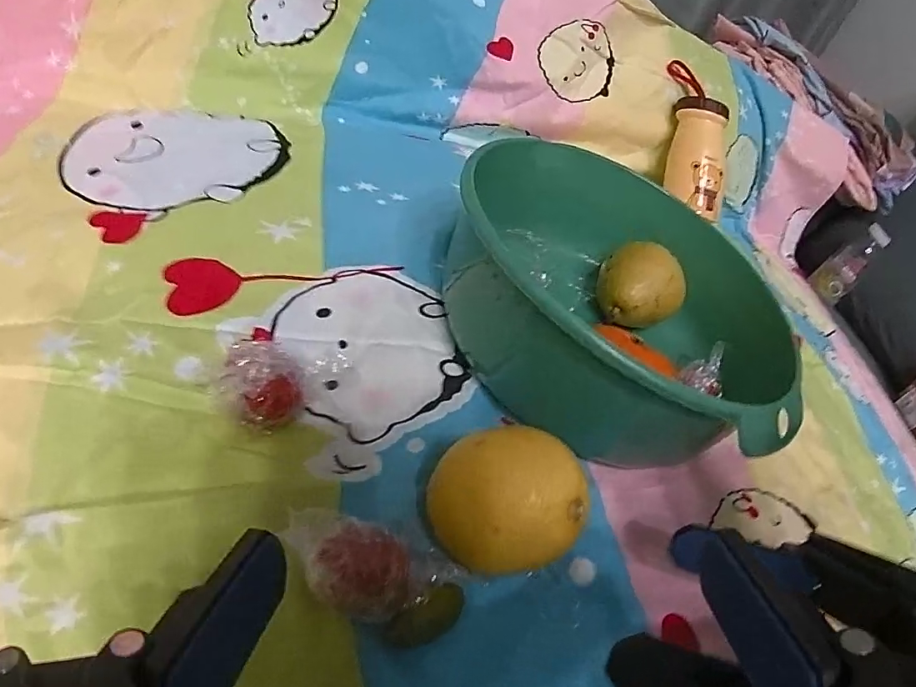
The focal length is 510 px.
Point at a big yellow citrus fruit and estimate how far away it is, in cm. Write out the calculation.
Location: (505, 498)
Edge pixels: (428, 518), (586, 482)
Apparent size = √((586 − 428)² + (518 − 482)²) = 162 px
Actual size ≈ 5.4 cm
Depth = focal length × actual size ÷ apparent size = 510 × 5.4 ÷ 162 = 17.0 cm
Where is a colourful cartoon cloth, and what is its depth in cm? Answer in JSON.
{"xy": [195, 113], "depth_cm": 30.2}
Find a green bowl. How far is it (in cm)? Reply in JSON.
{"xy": [547, 212], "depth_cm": 31.7}
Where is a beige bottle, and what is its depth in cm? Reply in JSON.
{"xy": [695, 166], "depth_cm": 48.0}
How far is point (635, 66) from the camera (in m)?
0.46
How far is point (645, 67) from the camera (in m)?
0.47
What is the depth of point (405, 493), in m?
0.19
